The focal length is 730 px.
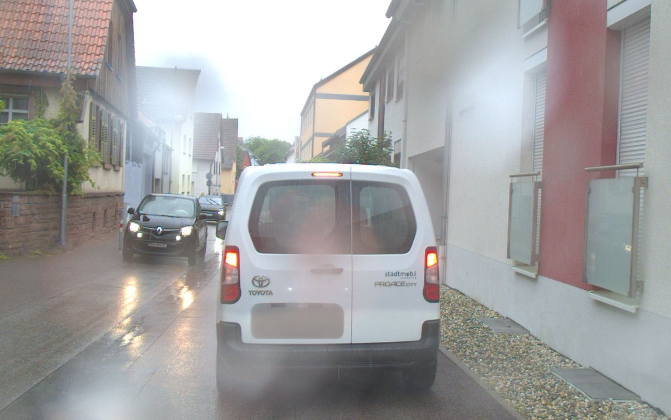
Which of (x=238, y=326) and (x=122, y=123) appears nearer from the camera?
(x=238, y=326)

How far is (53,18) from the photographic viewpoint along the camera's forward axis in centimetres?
2012

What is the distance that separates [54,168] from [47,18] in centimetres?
525

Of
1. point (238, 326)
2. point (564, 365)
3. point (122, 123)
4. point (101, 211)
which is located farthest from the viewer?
point (122, 123)

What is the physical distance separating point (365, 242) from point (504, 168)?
5203 millimetres

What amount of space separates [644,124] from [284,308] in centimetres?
353

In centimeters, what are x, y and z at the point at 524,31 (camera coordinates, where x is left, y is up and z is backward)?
(-250, 224, -949)

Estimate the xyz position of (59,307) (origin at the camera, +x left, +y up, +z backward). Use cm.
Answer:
(370, -124, -1005)

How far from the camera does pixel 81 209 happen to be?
19.2m

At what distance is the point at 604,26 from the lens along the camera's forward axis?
6874 mm

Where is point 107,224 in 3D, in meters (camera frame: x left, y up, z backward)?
(7.32, -0.43, -23.90)

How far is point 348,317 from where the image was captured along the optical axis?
5.44 meters

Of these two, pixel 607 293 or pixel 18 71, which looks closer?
pixel 607 293

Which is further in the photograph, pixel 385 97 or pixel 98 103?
pixel 385 97

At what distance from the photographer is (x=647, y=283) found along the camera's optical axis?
5.83 m

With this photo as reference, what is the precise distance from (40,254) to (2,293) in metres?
5.96

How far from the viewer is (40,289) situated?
11.6 m

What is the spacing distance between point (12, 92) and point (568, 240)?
15775mm

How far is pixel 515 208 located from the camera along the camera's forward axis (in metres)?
9.36

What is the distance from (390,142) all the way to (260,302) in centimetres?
1572

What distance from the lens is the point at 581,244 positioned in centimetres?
731

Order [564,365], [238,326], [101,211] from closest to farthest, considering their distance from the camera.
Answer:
[238,326] → [564,365] → [101,211]

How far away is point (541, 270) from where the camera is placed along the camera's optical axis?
28.1 feet
